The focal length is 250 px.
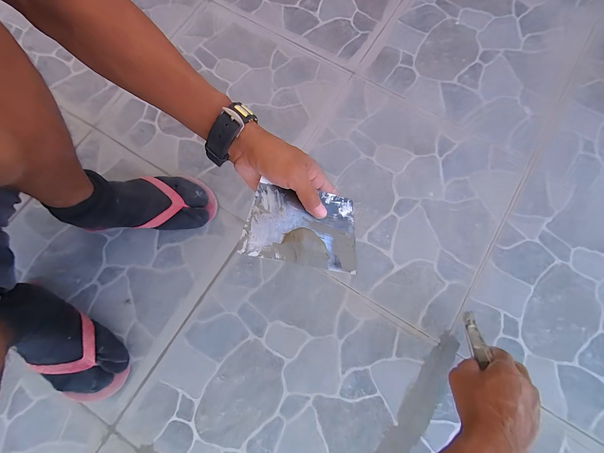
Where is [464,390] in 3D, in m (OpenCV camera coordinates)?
(0.180, 0.181, 0.282)

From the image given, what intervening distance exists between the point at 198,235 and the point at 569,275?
0.684 m

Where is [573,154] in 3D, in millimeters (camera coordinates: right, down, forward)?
(538, -143, 506)

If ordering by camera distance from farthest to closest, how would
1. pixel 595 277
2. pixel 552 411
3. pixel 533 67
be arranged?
pixel 533 67 > pixel 595 277 > pixel 552 411

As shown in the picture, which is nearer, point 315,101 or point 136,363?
point 136,363

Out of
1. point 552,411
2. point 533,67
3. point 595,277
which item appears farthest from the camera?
point 533,67

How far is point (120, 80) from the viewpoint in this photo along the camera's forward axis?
27.4 centimetres

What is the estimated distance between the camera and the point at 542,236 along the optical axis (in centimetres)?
47.8

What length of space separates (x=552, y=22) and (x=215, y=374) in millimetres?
1009

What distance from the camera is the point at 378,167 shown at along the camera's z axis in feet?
1.678

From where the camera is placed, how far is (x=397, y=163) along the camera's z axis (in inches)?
20.10

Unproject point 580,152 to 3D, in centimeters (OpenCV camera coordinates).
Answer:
(55.2, -14.7, 50.6)

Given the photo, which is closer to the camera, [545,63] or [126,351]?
[126,351]

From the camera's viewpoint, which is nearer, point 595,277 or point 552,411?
point 552,411

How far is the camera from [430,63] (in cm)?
55.6

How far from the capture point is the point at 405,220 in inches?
19.26

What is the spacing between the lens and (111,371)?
41.6 cm

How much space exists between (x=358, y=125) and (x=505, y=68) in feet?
1.151

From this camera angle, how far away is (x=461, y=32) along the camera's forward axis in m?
0.573

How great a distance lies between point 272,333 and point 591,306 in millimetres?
562

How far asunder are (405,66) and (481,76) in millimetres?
160

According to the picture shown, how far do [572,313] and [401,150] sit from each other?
417mm

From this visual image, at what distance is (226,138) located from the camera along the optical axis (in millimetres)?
272
